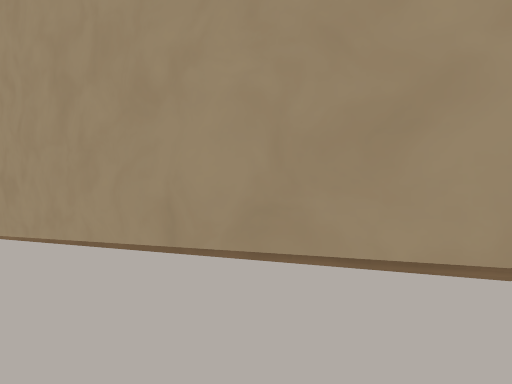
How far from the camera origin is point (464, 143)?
1.893ft

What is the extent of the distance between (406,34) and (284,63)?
1.244ft

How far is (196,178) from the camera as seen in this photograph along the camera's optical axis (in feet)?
3.287

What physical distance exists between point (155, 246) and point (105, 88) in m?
1.015

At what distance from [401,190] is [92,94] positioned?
1769 millimetres

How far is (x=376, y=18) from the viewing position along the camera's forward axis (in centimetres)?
64.7

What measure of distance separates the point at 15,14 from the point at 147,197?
7.040ft

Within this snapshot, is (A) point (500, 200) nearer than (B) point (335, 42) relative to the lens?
Yes

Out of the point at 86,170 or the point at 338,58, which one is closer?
the point at 338,58

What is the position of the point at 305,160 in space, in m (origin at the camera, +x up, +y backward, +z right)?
(0.117, -0.770, 0.185)

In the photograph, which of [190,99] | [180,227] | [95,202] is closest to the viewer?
[190,99]

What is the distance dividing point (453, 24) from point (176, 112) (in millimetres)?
1050

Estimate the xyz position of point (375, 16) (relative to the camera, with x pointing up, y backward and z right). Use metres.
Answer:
(0.550, -0.647, 0.374)

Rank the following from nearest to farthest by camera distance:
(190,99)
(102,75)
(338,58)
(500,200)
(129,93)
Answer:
(500,200) < (338,58) < (190,99) < (129,93) < (102,75)

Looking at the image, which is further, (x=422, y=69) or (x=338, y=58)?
(x=338, y=58)

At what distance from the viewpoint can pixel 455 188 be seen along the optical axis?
592 mm

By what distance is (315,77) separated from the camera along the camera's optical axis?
2.415 feet

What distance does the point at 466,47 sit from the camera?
563 mm

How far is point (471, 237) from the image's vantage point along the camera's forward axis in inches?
22.97

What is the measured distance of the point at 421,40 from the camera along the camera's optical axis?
0.603 meters

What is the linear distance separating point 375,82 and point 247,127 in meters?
0.472

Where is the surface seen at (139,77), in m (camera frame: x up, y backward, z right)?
(0.626, -1.129, -0.637)

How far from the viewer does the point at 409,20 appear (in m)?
0.612
